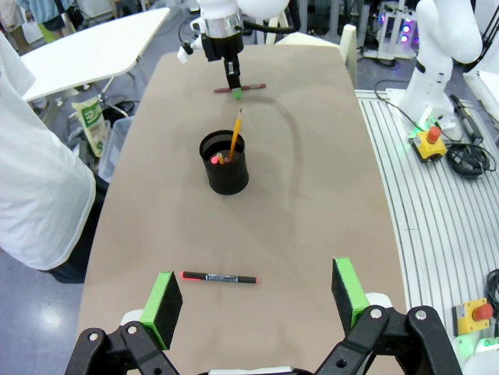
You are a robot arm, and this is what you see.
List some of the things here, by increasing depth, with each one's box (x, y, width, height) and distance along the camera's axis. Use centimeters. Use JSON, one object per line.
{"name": "yellow pencil", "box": [229, 108, 13, 54], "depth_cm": 48.7}
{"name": "black power adapter", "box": [449, 95, 34, 50], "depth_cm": 79.9}
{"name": "white table", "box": [22, 8, 147, 94], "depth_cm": 97.2}
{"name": "white chair", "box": [276, 24, 81, 64], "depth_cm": 104.4}
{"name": "green plastic bag", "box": [72, 98, 35, 59], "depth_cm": 163.8}
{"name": "clear plastic bin", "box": [98, 116, 36, 67], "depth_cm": 172.0}

